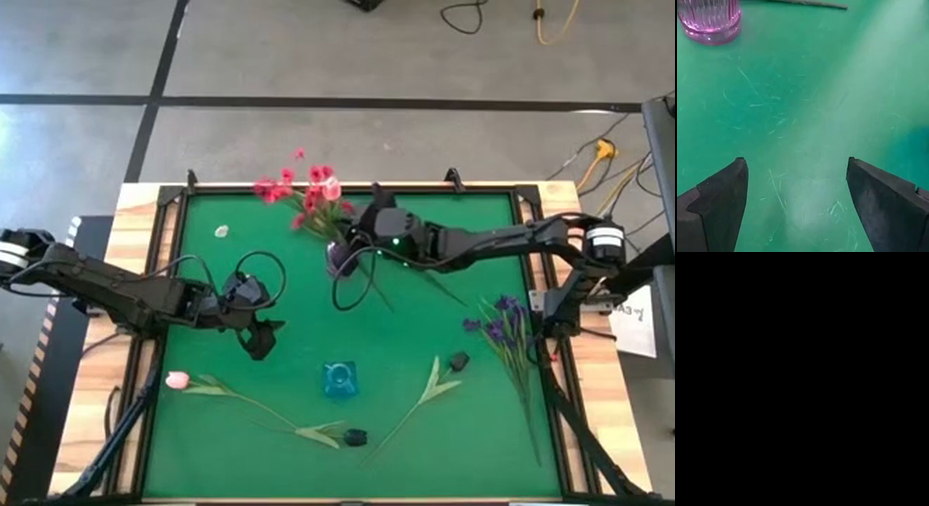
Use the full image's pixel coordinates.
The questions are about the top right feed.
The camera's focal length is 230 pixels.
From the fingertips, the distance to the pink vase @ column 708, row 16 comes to 17.8 centimeters.
